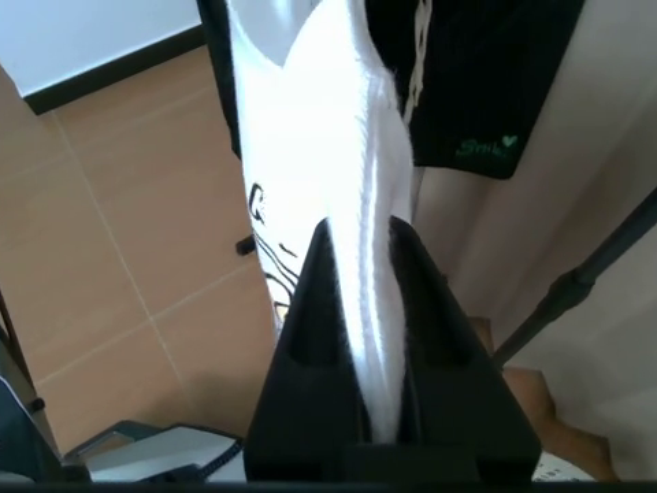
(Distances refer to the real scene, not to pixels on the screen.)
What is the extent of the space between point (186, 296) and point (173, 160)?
1.772 ft

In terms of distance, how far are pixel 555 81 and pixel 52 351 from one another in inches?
53.39

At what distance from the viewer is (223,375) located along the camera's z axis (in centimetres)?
118.5

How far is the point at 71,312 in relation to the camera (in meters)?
1.272

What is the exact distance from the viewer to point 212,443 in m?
0.883

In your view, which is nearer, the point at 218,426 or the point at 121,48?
the point at 218,426

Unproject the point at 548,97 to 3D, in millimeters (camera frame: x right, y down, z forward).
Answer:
(358, -242, 710)

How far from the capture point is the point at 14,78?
162.4cm

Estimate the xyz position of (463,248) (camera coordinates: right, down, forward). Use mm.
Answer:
(371, 6, 1208)

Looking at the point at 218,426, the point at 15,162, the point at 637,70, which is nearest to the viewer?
the point at 637,70

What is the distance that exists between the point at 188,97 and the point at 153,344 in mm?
992

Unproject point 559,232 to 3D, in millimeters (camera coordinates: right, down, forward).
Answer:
(448, -28, 847)

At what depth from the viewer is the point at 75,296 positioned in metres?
1.298

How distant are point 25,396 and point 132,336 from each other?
948 millimetres

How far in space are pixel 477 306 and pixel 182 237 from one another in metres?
0.932

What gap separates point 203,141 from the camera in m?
1.609

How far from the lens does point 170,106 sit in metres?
1.702

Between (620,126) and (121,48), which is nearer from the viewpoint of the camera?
(620,126)

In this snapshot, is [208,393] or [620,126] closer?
[620,126]

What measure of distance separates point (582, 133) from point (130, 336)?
3.892 ft

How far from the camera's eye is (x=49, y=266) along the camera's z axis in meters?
1.349

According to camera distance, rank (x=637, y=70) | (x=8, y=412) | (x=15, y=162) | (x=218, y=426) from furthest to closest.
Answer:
1. (x=15, y=162)
2. (x=218, y=426)
3. (x=637, y=70)
4. (x=8, y=412)

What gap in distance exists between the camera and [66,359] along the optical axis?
120.1 centimetres
